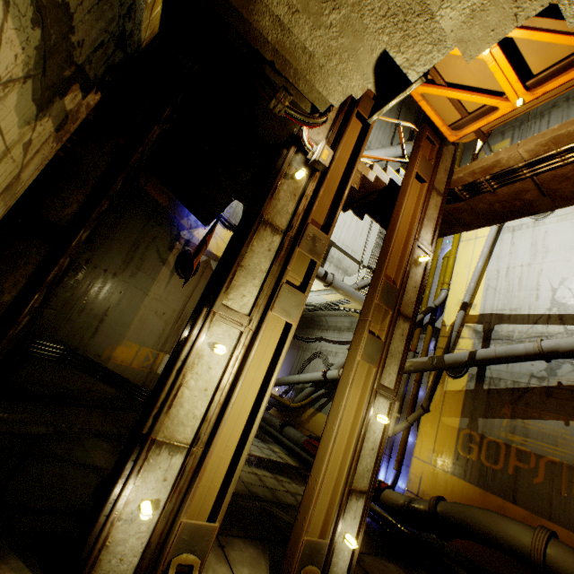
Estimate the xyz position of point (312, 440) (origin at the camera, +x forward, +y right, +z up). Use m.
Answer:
(12.70, 1.13, -6.80)

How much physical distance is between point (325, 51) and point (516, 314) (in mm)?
10808

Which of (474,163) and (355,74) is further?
(474,163)

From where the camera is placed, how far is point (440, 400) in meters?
10.2

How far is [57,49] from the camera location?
83.0 inches

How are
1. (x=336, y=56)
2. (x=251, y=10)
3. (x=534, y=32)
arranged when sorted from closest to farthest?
(x=336, y=56) < (x=251, y=10) < (x=534, y=32)

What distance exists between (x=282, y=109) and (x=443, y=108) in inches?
178

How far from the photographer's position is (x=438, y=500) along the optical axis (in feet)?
26.0

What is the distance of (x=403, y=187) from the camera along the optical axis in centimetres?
582

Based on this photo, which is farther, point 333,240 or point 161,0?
point 333,240

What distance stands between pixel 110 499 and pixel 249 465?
6660 millimetres

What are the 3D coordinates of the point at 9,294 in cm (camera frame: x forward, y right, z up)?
(266, -258, -7)

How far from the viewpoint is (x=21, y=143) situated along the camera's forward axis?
91.3 inches

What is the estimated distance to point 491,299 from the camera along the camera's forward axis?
413 inches

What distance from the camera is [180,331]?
336 inches

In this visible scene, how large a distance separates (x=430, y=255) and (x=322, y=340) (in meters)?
12.2

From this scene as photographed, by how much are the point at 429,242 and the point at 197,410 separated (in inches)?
210

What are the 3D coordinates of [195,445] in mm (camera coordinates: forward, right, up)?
(3297, -1046, -1818)

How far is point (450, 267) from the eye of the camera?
476 inches

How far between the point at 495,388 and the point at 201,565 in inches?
375

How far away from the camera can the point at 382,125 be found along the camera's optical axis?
570 inches

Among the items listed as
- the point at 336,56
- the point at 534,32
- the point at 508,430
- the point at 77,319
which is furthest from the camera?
the point at 508,430
